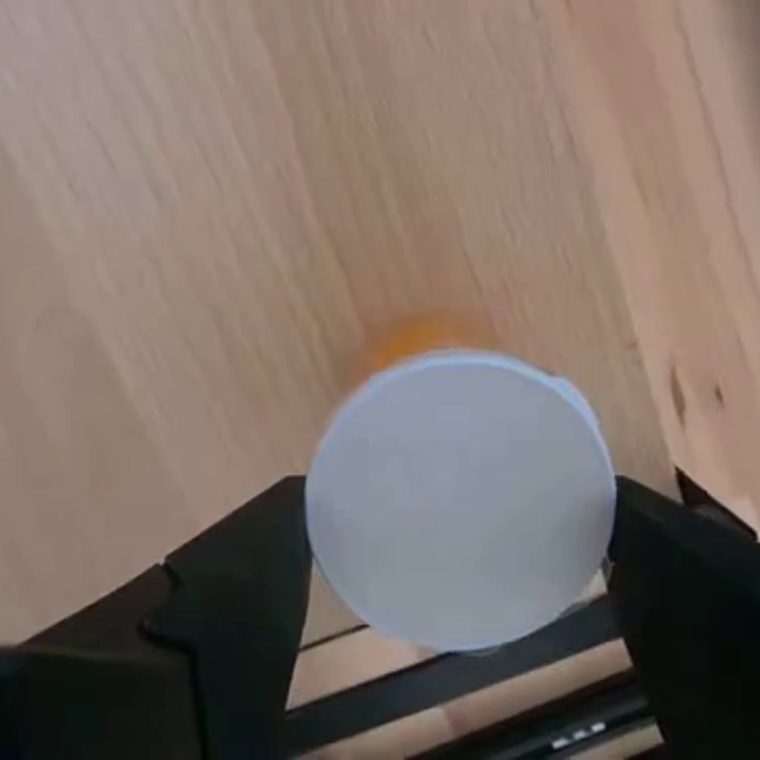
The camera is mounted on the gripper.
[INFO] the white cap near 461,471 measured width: 4 centimeters
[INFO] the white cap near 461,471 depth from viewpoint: 10 centimeters
